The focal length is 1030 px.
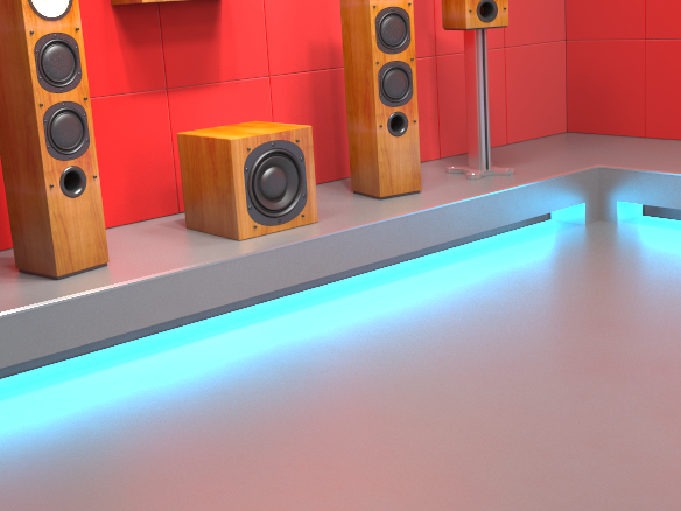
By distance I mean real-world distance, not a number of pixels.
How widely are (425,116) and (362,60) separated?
0.93 metres

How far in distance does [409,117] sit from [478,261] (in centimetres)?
65

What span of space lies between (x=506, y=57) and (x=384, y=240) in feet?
6.17

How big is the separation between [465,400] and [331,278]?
129cm

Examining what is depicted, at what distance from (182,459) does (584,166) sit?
2743 millimetres

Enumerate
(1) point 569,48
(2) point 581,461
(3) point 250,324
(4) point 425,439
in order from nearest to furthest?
1. (2) point 581,461
2. (4) point 425,439
3. (3) point 250,324
4. (1) point 569,48

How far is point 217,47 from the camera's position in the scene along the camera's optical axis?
164 inches

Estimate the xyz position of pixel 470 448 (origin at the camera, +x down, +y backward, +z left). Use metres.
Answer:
(0.46, -2.47, -0.31)

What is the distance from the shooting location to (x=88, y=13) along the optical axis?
3.78 metres

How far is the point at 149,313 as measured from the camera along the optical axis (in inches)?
127

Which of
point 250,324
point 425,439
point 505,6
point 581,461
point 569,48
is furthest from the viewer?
point 569,48

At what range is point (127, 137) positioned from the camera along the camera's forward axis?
3.96 m

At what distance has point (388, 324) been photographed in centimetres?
341

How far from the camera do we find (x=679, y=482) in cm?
224

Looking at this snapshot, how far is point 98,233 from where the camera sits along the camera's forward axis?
132 inches

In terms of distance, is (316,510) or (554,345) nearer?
(316,510)

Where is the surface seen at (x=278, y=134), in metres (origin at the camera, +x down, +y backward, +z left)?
(-0.43, -3.66, 0.22)

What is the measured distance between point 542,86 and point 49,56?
122 inches

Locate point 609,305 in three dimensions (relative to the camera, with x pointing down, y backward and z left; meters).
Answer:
(0.17, -3.47, -0.90)

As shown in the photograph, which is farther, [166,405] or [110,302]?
[110,302]

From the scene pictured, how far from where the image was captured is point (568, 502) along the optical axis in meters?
2.18

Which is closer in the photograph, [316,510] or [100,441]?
[316,510]

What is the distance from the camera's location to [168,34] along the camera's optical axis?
4007 millimetres
